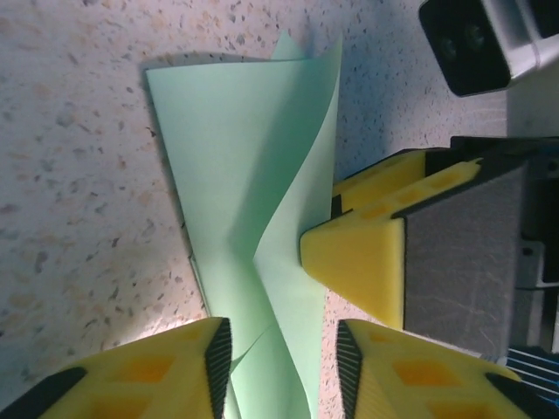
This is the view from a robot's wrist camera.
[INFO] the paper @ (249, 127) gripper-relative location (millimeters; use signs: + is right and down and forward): -13, -43, +56
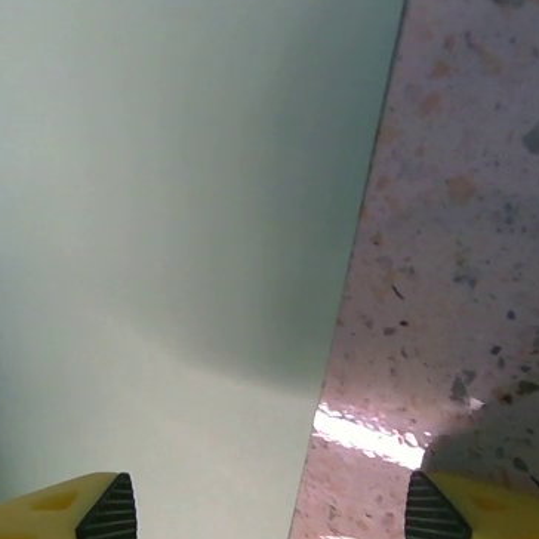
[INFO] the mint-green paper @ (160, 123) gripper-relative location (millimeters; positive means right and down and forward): -19, -53, +32
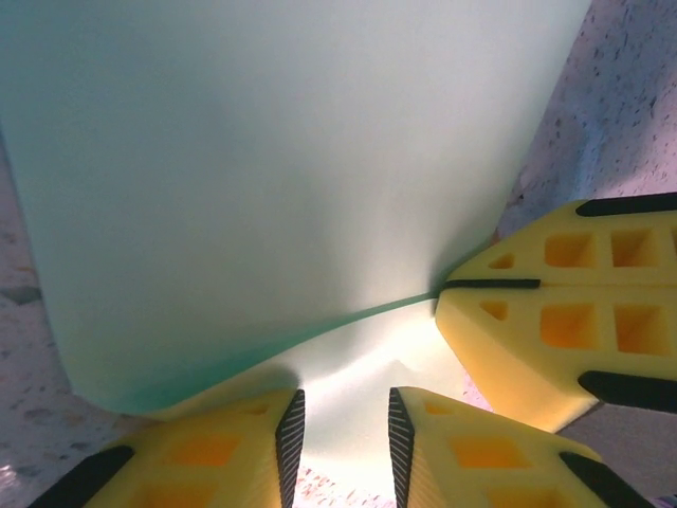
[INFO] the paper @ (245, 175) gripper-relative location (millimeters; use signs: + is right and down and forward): -15, -55, -8
